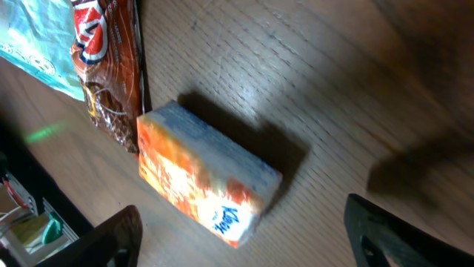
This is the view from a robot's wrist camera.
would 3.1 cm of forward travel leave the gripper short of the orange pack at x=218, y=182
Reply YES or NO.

NO

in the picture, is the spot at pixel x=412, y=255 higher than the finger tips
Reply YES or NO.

NO

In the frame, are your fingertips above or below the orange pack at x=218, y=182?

below

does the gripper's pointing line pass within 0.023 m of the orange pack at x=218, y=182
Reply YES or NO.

YES

